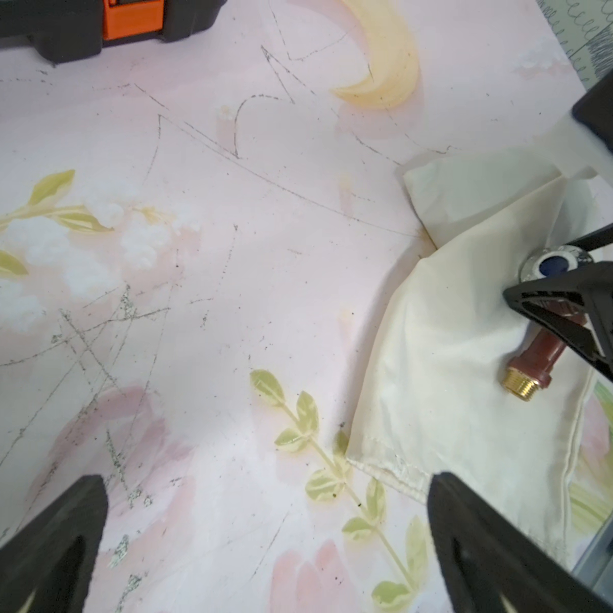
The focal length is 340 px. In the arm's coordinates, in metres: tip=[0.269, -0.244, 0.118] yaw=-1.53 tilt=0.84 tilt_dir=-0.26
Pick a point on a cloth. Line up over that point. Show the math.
Cloth: pixel (438, 418)
Spot straight below the gripper: (208, 457)
Error right in the image ~ 0.166 m
Error up in the image ~ 0.019 m
Image right, in the arm's axes = (cos(yaw), sin(yaw)) = (cos(-1.53), sin(-1.53)) = (0.041, -0.999)
Image up, in the arm's axes = (-sin(yaw), cos(yaw)) = (0.999, 0.041)
Move = error right * image right + error up * image up = 0.166 * (0.041, -0.999) + 0.019 * (0.999, 0.041) = (0.026, -0.165) m
Target = tip + move = (0.269, -0.244) + (0.026, -0.165) = (0.295, -0.409) m
Distance to move = sqrt(0.026**2 + (-0.165)**2) = 0.167 m
Lined up to begin with (within 0.02 m)? 0.167 >= 0.02, so no
